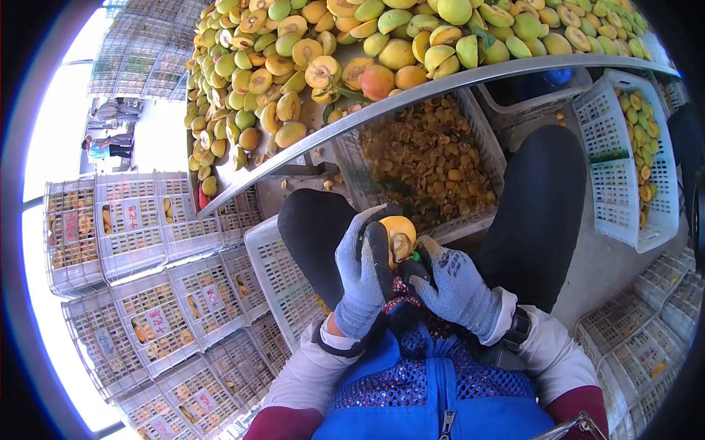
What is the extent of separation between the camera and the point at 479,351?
229 mm

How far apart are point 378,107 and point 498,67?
206mm

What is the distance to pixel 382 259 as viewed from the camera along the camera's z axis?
0.730 ft

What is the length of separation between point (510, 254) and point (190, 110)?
0.98 m

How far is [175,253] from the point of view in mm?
584

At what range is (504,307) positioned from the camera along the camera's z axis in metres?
0.22

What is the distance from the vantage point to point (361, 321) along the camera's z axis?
258 mm

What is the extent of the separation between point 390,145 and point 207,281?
86.3 cm

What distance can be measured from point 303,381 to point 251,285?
0.79 m

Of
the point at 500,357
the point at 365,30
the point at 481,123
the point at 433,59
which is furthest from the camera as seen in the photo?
the point at 481,123

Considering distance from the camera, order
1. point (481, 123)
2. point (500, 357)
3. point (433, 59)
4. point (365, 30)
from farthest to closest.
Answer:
1. point (481, 123)
2. point (365, 30)
3. point (433, 59)
4. point (500, 357)

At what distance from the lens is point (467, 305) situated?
0.748ft

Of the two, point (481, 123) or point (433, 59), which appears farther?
point (481, 123)

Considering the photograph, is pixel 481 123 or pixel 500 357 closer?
pixel 500 357

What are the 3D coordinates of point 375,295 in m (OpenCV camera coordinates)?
(0.008, 0.075, 0.231)

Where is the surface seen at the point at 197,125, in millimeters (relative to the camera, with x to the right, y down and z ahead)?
(-535, -307, 503)

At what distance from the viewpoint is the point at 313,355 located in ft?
0.89

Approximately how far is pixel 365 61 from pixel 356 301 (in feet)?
1.25

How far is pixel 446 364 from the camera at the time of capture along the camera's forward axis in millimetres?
188

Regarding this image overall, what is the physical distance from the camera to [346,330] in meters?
0.26

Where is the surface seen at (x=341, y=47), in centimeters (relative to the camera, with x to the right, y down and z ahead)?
(-5.6, -36.5, 36.0)

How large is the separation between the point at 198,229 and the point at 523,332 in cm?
99.6
